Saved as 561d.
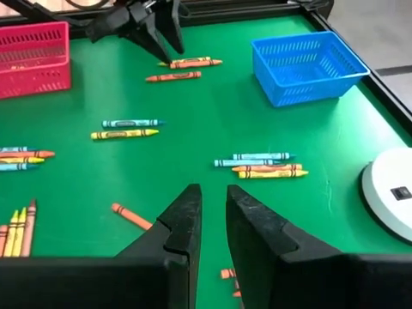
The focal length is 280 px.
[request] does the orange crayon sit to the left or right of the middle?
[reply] left
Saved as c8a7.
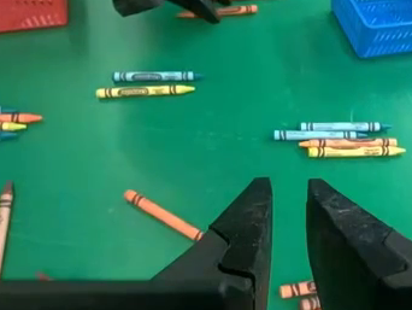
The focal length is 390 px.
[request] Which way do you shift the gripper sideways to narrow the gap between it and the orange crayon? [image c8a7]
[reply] left
